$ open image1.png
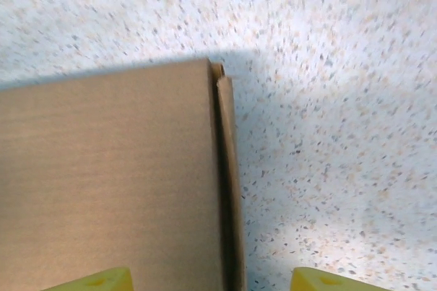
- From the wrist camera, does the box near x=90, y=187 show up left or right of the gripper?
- left
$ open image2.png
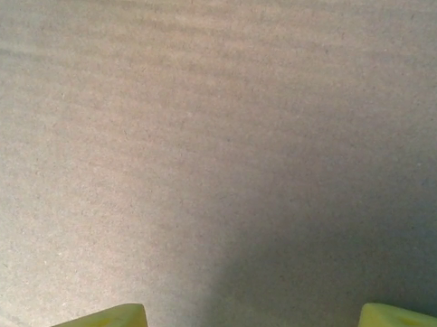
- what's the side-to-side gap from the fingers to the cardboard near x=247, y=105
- left by 0.2 centimeters
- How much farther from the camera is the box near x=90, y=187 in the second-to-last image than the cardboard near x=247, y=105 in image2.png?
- 4.0 centimeters
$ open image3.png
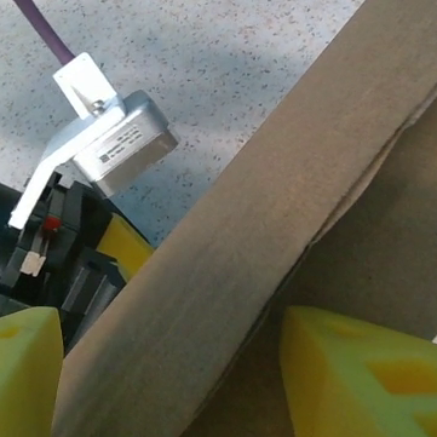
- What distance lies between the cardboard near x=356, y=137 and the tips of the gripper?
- 5.1 centimeters
